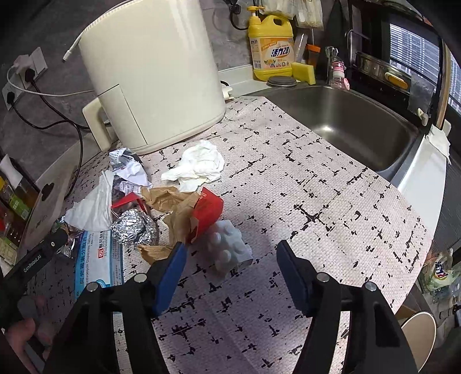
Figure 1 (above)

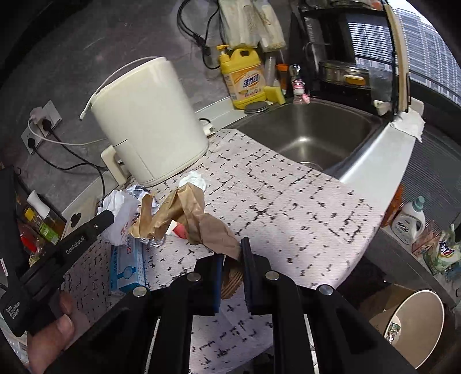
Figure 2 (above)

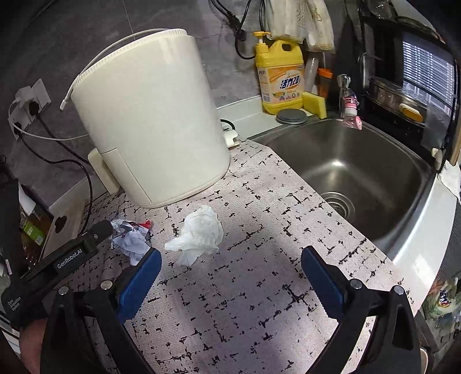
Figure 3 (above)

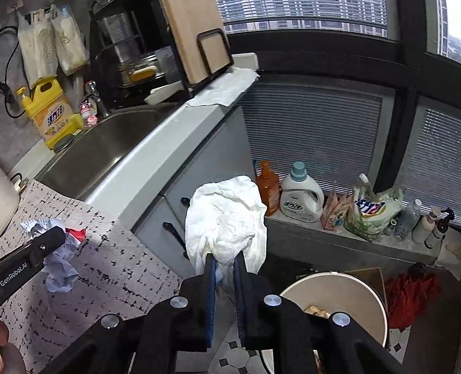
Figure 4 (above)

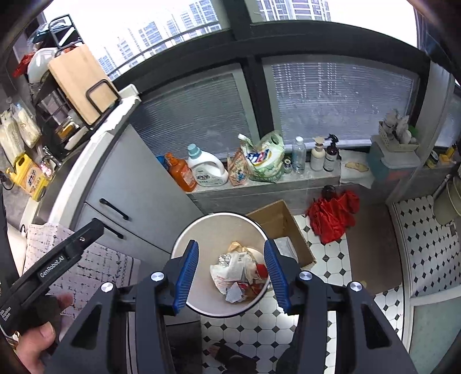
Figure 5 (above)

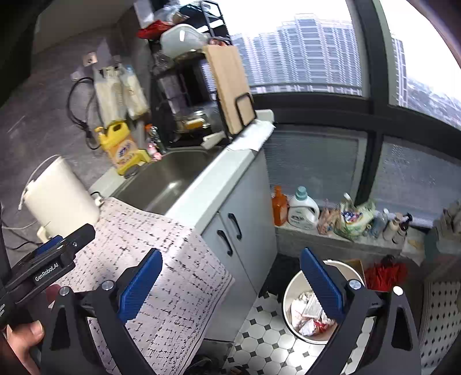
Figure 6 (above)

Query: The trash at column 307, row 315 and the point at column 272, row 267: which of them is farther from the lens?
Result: the point at column 272, row 267
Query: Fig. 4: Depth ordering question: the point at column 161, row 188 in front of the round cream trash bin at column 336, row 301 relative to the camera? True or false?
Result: true
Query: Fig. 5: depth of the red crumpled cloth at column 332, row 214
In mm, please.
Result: ~827 millimeters
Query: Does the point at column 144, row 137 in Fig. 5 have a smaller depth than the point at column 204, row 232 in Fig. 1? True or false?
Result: false
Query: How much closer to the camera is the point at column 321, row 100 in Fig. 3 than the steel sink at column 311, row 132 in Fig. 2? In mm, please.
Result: 169 millimeters
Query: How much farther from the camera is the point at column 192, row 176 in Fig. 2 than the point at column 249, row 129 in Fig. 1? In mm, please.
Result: 84 millimeters
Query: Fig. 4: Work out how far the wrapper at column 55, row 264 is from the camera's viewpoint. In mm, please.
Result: ~153 millimeters
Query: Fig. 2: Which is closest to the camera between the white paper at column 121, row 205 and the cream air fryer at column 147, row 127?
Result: the white paper
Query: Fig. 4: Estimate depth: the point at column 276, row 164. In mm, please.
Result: ~864 millimeters
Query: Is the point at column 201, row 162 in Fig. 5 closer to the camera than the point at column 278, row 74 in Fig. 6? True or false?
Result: false
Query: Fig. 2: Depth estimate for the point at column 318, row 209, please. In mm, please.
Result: ~216 millimeters
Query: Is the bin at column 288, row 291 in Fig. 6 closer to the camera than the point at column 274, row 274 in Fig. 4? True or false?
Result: true
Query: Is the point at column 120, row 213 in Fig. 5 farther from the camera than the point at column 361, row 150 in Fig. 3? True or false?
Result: true
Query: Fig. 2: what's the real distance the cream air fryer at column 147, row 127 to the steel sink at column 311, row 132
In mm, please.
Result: ~508 millimeters
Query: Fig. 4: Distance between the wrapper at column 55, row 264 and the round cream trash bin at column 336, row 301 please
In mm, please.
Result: ~501 millimeters
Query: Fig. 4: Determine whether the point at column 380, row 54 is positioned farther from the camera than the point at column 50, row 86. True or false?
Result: false
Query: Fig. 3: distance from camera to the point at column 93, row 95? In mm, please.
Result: ~138 millimeters
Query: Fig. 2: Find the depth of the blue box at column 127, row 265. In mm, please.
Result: ~228 millimeters
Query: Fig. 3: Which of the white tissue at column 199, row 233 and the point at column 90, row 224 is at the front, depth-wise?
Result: the white tissue at column 199, row 233
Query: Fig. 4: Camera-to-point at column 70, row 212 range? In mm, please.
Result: ~297 millimeters
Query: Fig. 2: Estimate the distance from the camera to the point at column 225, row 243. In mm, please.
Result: ~102 millimeters
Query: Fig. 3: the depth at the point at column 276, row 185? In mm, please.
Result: ~263 millimeters
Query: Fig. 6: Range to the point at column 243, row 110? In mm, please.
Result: ~557 millimeters
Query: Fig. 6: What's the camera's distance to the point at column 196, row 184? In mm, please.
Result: ~459 millimeters
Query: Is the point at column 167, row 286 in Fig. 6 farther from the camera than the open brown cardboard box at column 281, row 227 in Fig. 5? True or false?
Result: false
